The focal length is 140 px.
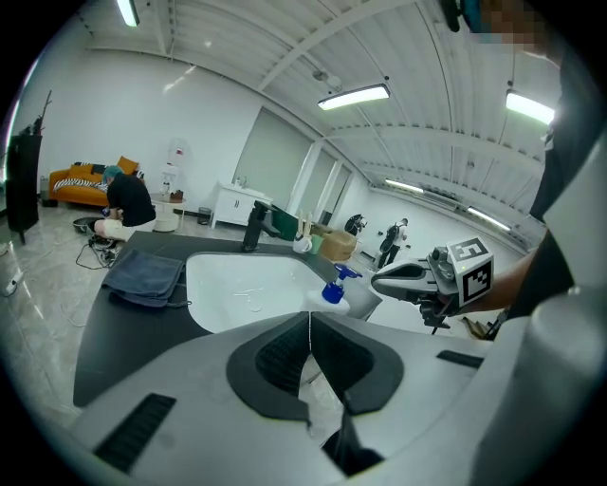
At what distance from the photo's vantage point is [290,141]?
298.5 centimetres

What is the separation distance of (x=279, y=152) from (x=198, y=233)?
8.009ft

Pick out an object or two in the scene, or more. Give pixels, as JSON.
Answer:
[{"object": "bottle", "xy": [335, 289]}]

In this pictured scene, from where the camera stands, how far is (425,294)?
0.578 feet

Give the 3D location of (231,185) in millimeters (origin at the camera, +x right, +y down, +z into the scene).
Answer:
(-1385, -1057, 2406)

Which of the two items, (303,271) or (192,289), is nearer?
(192,289)

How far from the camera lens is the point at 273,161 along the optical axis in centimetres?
299.6

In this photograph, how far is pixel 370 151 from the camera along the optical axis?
3158 millimetres

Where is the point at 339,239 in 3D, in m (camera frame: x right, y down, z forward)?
(0.785, -0.053, 3.333)

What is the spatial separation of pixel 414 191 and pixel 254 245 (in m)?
5.00

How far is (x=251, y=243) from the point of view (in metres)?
0.51

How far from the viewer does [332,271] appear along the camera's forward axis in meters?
0.63

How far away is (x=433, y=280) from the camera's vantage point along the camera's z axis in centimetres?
17.8

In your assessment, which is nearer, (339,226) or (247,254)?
(247,254)

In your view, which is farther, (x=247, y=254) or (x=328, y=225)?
(x=328, y=225)

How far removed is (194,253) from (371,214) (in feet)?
17.58

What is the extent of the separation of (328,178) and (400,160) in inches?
80.67

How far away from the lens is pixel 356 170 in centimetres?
432.5
